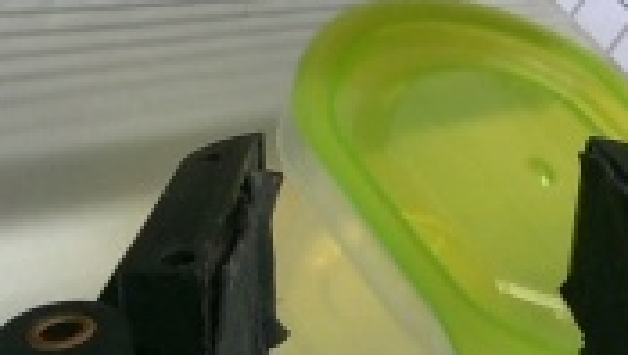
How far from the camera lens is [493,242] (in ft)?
0.490

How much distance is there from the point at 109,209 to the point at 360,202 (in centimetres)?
8.6

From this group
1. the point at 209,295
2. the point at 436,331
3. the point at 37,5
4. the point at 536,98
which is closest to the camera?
the point at 209,295

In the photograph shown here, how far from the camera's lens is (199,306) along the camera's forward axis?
0.237 ft

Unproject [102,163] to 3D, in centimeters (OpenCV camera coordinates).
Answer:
(-5.3, -0.4, 19.7)

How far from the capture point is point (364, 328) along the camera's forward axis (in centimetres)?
19.4

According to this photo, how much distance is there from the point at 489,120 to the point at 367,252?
63mm

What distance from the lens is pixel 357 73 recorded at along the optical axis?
0.519 feet

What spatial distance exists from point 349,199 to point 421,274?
0.017 metres

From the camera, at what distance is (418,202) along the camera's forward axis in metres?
0.146

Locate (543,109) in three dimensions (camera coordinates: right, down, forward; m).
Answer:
(0.055, -0.016, 0.183)

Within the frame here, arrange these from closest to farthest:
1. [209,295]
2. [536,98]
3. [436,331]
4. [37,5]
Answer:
[209,295]
[436,331]
[536,98]
[37,5]

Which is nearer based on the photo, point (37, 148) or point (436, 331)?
point (436, 331)

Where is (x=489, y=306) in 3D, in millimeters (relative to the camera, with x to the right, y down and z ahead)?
(27, 20, 120)

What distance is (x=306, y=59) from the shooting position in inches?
5.96

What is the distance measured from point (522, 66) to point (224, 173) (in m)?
0.116

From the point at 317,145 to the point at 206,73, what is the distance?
10.8 cm

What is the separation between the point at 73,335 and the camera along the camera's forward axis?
0.218 ft

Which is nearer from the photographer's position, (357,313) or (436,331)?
(436,331)

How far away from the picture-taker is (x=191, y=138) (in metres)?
0.216

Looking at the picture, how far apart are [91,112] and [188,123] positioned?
0.026 meters

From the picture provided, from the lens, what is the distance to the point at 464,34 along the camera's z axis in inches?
7.12
